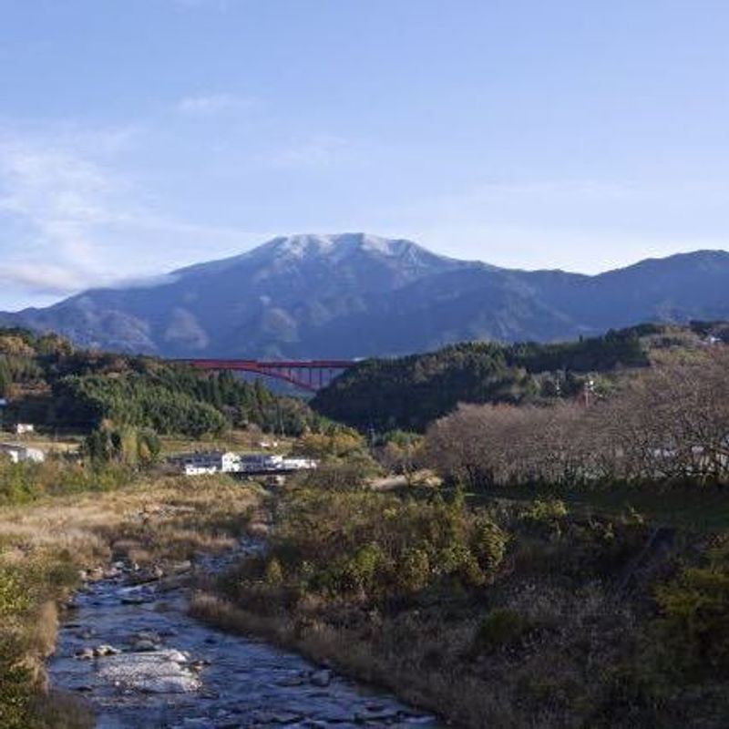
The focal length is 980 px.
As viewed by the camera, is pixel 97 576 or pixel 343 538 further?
pixel 97 576

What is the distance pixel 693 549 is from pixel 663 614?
13.0 feet

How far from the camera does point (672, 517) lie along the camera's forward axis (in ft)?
113

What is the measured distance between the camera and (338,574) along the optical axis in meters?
29.5

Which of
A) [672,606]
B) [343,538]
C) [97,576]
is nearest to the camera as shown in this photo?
[672,606]

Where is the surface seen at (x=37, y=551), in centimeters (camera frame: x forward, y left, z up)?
(4212, 1404, -805)

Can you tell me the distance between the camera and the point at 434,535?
104ft

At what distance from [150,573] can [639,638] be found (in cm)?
2563

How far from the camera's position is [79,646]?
27328mm

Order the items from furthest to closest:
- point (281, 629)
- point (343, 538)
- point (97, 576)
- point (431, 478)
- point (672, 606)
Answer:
point (431, 478)
point (97, 576)
point (343, 538)
point (281, 629)
point (672, 606)

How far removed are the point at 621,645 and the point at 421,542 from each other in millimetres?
10243

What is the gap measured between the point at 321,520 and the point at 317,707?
529 inches

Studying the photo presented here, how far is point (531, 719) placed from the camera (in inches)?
727

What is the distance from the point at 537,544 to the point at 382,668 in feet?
29.5

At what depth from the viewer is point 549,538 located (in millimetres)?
30719

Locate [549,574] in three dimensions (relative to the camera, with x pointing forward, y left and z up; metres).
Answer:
(28.48, -5.36, -6.11)

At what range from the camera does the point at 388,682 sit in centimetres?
2270

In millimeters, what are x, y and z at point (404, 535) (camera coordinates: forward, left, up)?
(32125, -1300, -5602)

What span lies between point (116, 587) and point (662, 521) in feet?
69.6

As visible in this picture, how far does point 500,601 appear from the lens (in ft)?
88.4

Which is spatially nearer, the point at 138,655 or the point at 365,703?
the point at 365,703

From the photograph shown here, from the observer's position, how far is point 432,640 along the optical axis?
24766mm

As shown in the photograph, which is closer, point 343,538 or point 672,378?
point 343,538
